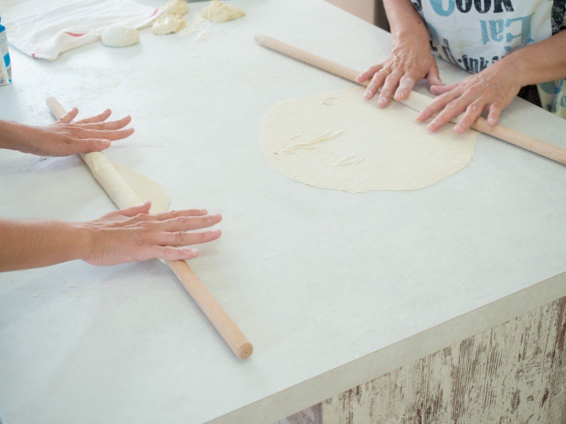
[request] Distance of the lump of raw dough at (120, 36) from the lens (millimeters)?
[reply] The lump of raw dough at (120, 36) sits about 1764 millimeters away.
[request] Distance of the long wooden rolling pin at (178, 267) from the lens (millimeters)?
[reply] The long wooden rolling pin at (178, 267) sits about 1108 millimeters away.
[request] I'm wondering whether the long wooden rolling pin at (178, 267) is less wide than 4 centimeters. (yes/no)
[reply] Yes.
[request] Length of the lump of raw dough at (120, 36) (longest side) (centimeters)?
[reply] It measures roughly 8.1 centimeters.
